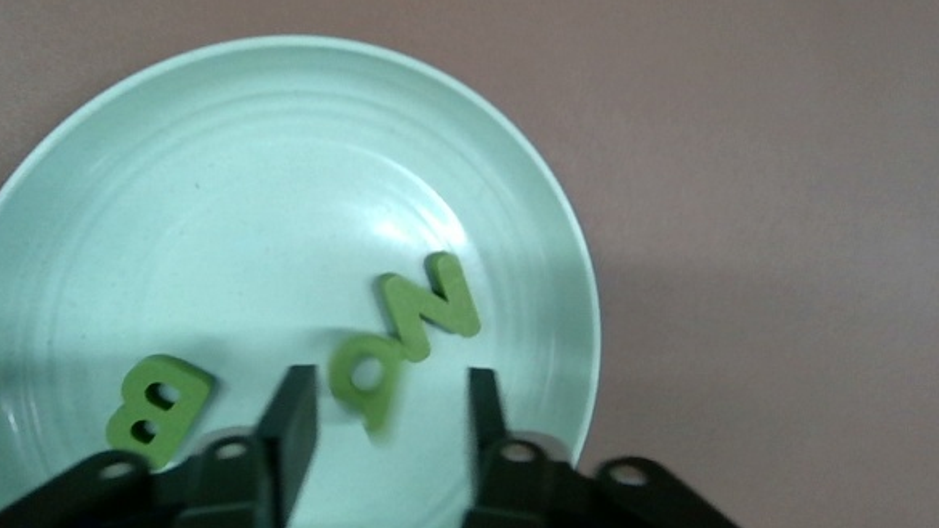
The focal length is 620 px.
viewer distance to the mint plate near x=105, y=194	188 millimetres
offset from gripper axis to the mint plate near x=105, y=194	left by 89 millimetres and up by 57 millimetres
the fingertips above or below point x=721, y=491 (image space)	above
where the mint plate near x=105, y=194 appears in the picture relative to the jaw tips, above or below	above
